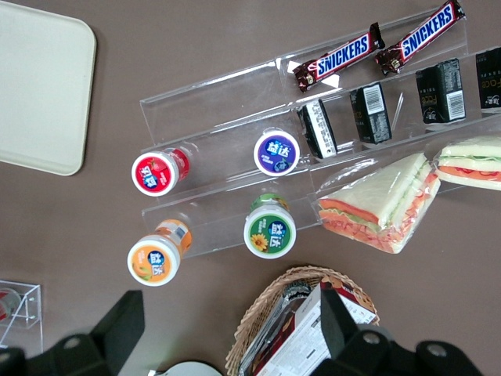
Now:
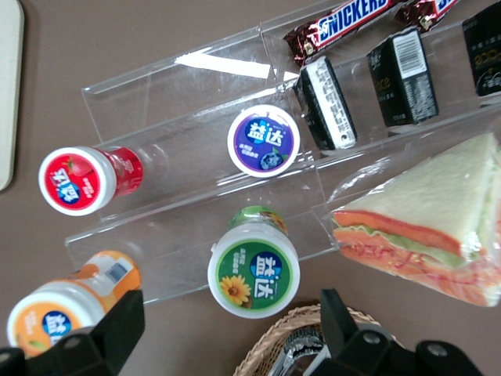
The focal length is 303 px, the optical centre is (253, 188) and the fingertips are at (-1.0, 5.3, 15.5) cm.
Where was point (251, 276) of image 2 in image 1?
[268, 234]
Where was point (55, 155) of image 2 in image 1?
[143, 157]
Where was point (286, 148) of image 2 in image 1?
[290, 158]
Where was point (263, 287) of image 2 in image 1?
[275, 241]
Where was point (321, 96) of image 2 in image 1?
[315, 124]
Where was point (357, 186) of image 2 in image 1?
[336, 182]
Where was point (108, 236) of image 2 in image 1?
[168, 210]
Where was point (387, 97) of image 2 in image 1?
[360, 124]
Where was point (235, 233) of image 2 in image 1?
[260, 210]
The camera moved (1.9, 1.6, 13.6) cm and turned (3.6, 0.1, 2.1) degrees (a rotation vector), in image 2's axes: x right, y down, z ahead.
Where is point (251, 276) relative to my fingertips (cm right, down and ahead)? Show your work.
Same point in image 1: (268, 234)
Lens distortion: small
Without the rotation = (268, 234) rotated by (-3.6, -0.1, -2.1) degrees = (270, 253)
Parallax in y = 253 - 276 = -23 px
Pixels from centre = 253 - 188 = 65 px
Depth = (focal length * move down - pixels from centre * move ahead) / parallax = (303 * 1.6 - 65 * 13.6) / (-23) = (484.8 - 884) / (-23) = -399.2 / (-23) = 17.4 cm
Right of the camera = (x - centre x) * depth / focal length = (251 - 253) * 17.4 / 303 = -0.1 cm
Down from the camera = (y - centre y) * depth / focal length = (276 - 188) * 17.4 / 303 = 5.1 cm
From the fingertips = (right, down, depth) - fingertips = (-0.1, 5.1, 17.4) - (-1.0, 5.3, 15.5) = (0.9, -0.2, 1.9) cm
Is that point where the fingertips would close? no
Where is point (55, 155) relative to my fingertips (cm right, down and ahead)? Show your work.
Same point in image 1: (143, 157)
Lens distortion: small
Without the rotation = (143, 157) rotated by (-3.6, -0.1, -2.1) degrees = (142, 180)
Parallax in x = 142 - 55 = 87 px
Pixels from centre = 142 - 253 = -111 px
Depth = (focal length * move right - pixels from centre * move ahead) / parallax = (303 * 1.9 - (-111) * 13.6) / 87 = (575.7 - (-1509.6)) / 87 = 2085.3 / 87 = 24.0 cm
Right of the camera ≈ -16.0 cm
Down from the camera ≈ -2.6 cm
From the fingertips = (right, down, depth) - fingertips = (-16.0, -2.6, 24.0) - (-1.0, 5.3, 15.5) = (-15.0, -7.9, 8.5) cm
Is that point where the fingertips would close? no
